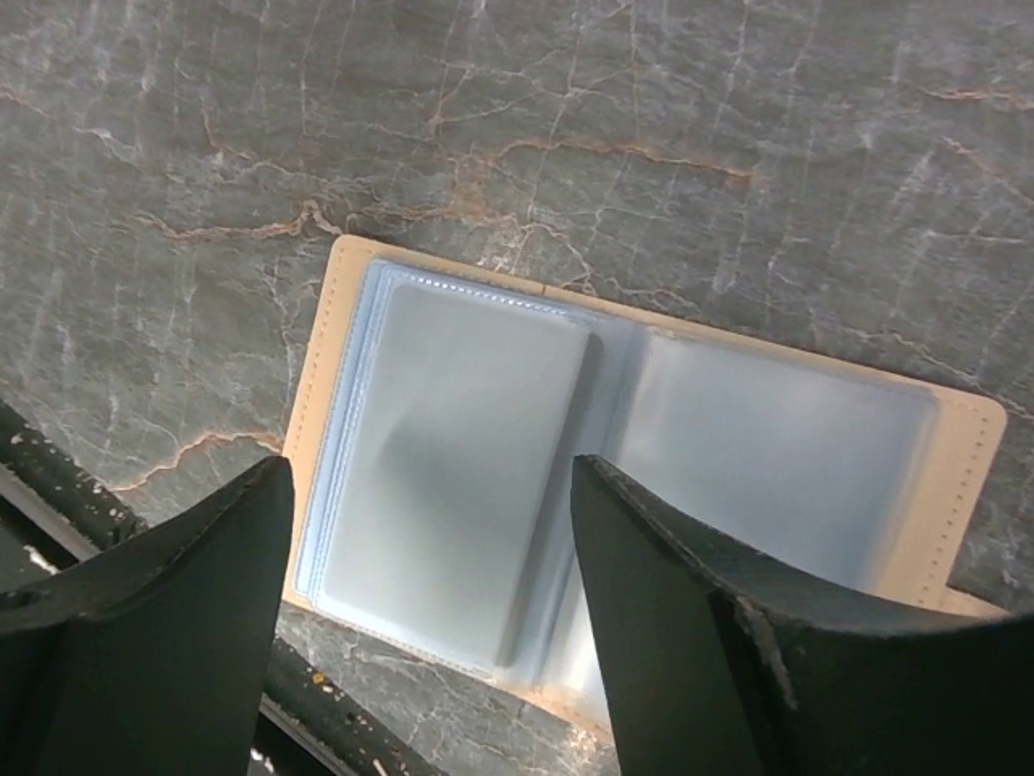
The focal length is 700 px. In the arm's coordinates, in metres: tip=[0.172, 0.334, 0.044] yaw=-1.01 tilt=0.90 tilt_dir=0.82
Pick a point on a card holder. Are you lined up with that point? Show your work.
Card holder: at (485, 375)
Going straight down, the gripper lands at: (466, 456)
Error right in the image ≈ 0.006 m
Error up in the image ≈ 0.020 m
Image right, in the arm's axes = (cos(yaw), sin(yaw)) = (cos(-1.01), sin(-1.01)) = (0.532, -0.847)
Image up, in the arm's axes = (-sin(yaw), cos(yaw)) = (0.847, 0.532)
Move = error right × image right + error up × image up = 0.006 × (0.532, -0.847) + 0.020 × (0.847, 0.532) = (0.020, 0.006) m
Goal = tip + move = (0.172, 0.334) + (0.020, 0.006) = (0.192, 0.340) m
Length of the move = √(0.020² + 0.006²) = 0.021 m
Lined up (within 0.02 m)? 0.021 ≥ 0.02, so no
